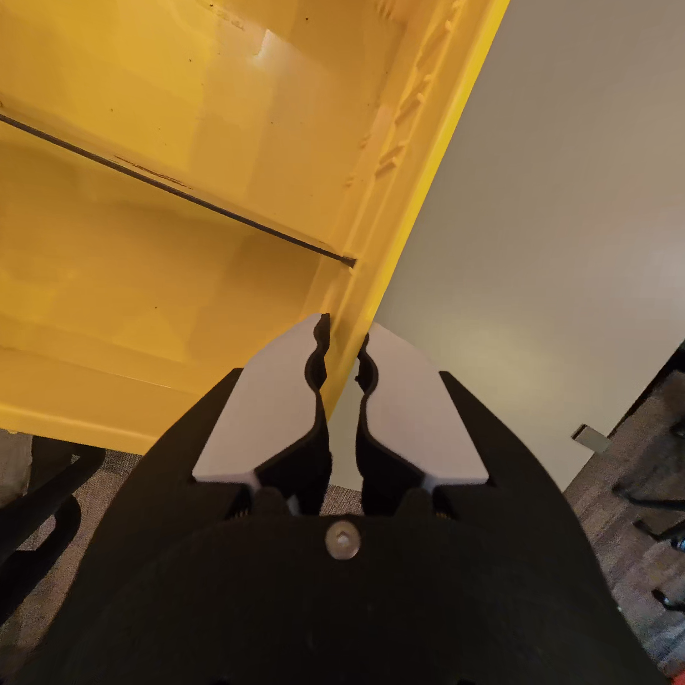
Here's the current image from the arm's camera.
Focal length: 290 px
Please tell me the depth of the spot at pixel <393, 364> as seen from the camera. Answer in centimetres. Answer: 10
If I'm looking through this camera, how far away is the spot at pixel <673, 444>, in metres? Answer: 1.42
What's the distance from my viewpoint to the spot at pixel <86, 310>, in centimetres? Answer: 19
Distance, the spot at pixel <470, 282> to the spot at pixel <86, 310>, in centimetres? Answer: 27
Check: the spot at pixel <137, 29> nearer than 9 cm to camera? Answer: No.
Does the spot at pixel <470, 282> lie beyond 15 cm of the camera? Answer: Yes.
